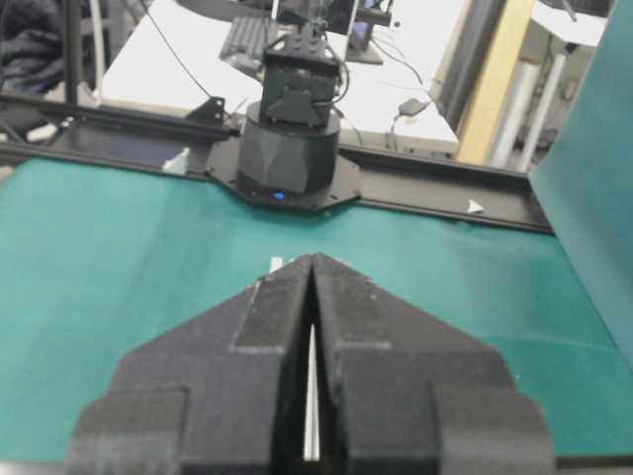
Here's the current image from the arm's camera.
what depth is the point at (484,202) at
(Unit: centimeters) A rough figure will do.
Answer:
78 cm
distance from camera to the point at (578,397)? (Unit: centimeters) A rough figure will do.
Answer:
51 cm
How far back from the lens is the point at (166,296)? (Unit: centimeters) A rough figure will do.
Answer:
52 cm
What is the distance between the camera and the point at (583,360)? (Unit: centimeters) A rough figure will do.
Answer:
55 cm
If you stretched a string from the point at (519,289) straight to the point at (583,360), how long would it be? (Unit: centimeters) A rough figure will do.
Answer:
10 cm
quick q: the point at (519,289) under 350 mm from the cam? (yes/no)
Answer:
no
